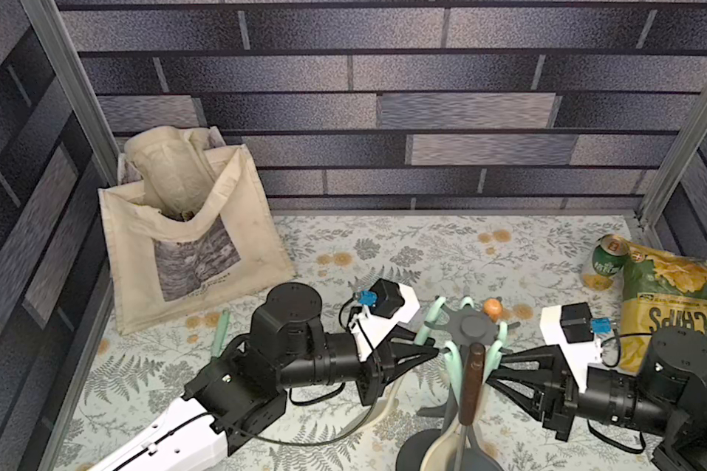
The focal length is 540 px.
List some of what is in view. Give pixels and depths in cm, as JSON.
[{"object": "green drink can", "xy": [612, 250], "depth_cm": 102.2}]
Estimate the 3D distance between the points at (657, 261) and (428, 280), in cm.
43.4
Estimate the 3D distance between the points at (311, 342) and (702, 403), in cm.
37.7
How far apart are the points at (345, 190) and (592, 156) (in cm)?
54.8
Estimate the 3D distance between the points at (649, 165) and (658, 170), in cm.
2.4
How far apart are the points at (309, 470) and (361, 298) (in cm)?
44.9
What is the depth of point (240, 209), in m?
1.003
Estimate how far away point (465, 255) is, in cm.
116.5
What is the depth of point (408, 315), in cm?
56.6
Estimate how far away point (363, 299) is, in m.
0.549
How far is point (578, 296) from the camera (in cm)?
109.1
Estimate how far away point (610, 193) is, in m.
1.233
